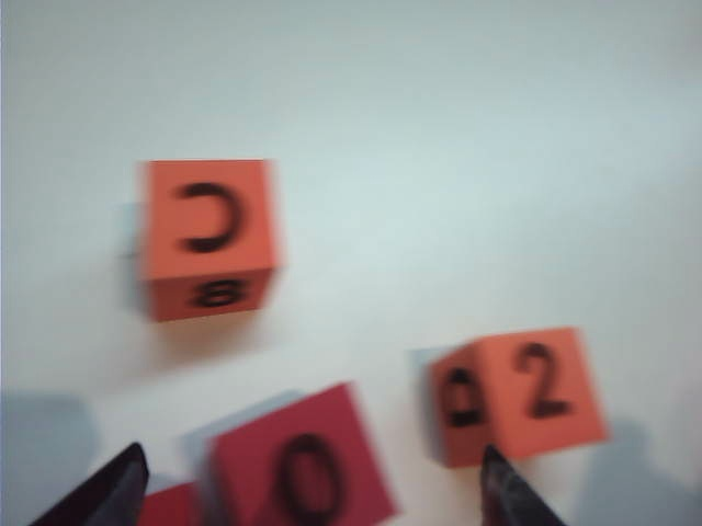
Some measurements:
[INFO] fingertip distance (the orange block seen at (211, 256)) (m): 0.11
